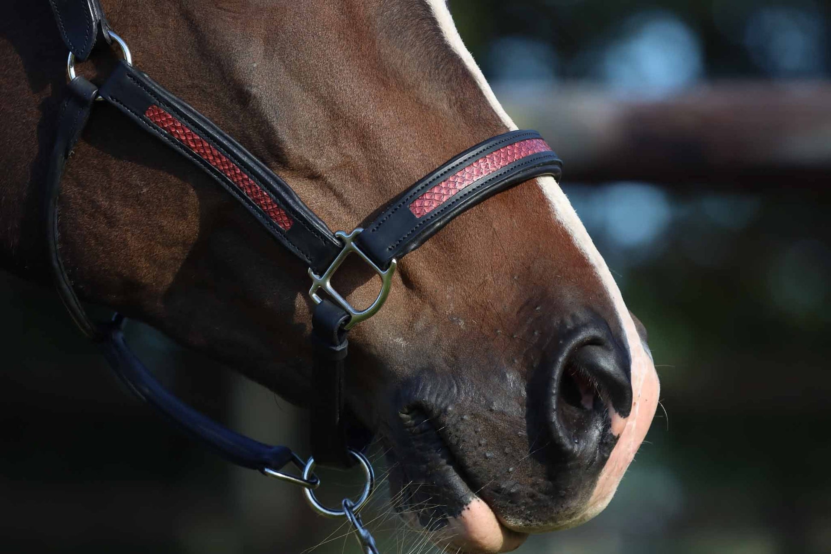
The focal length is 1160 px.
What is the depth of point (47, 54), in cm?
84.0
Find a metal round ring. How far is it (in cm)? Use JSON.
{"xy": [360, 500], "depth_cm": 85.7}
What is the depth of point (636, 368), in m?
0.80
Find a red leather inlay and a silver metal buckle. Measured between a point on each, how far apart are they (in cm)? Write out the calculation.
Red leather inlay: pixel (219, 164), depth ≈ 81.2 cm
Silver metal buckle: pixel (334, 293), depth ≈ 80.6 cm
Gap across the image ≈ 12.1 cm
Depth gap = 81.2 - 80.6 = 0.6 cm
Total distance = √(gap across the image² + depth gap²) = √(12.1² + 0.6²) = 12.1 cm
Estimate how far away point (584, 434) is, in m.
0.80
